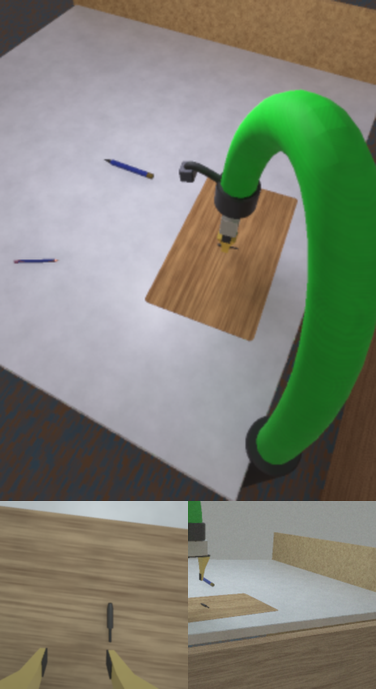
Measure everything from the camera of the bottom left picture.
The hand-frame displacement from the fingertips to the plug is 4 cm right, 0 cm up and 8 cm forward.
